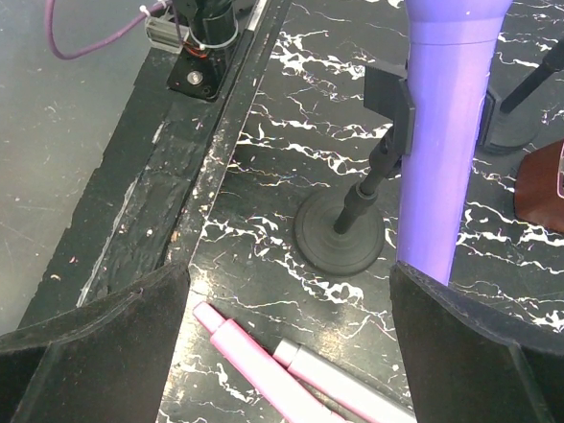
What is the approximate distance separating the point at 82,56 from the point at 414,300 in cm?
56.7

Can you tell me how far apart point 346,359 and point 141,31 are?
20.16 inches

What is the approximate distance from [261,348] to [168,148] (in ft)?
0.895

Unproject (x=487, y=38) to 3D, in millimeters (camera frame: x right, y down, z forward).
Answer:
(81, -68, 146)

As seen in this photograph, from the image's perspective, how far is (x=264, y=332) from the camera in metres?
0.416

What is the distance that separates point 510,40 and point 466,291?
14.81 inches

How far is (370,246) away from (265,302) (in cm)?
13.9

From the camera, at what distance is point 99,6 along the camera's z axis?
54.8 centimetres

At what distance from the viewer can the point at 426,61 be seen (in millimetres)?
155

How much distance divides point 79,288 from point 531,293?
52.7 cm

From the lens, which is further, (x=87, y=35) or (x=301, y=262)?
(x=87, y=35)

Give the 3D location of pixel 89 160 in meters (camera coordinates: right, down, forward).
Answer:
(-0.240, -0.063, 0.475)

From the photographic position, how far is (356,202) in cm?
32.2

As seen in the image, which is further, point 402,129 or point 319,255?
point 319,255

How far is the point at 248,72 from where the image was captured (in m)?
0.521

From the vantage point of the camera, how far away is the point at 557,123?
500mm

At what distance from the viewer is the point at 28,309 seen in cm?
42.1

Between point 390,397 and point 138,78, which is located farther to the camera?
point 138,78

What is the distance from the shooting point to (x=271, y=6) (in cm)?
55.3

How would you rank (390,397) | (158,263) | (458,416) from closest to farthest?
(458,416)
(390,397)
(158,263)

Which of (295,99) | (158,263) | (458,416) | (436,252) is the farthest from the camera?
(295,99)

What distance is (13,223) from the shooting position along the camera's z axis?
0.450 m

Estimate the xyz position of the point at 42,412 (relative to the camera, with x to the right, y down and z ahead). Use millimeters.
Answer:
(-40, 34, 63)
